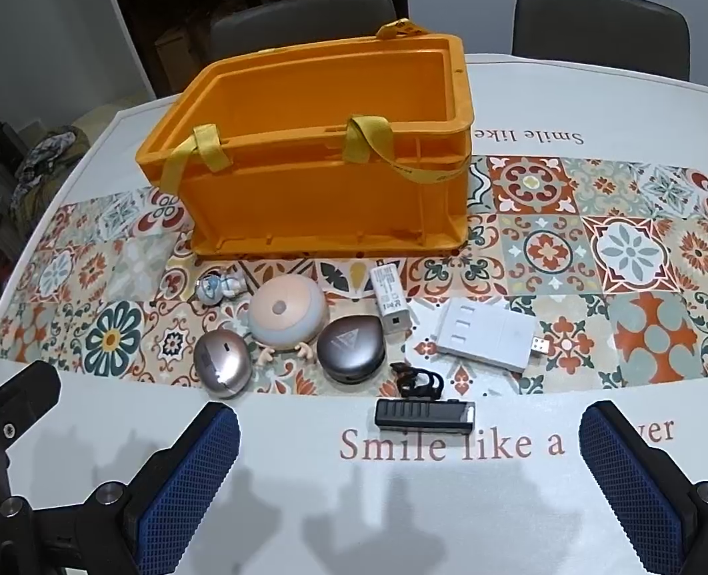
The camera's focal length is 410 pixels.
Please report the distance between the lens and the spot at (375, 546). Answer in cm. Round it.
25 cm
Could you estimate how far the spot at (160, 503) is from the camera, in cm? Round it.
7 cm
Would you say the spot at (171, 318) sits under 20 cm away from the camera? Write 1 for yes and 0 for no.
0
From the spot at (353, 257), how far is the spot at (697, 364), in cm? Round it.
35 cm
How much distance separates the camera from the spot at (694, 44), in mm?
762 mm
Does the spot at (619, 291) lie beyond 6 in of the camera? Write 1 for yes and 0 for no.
1
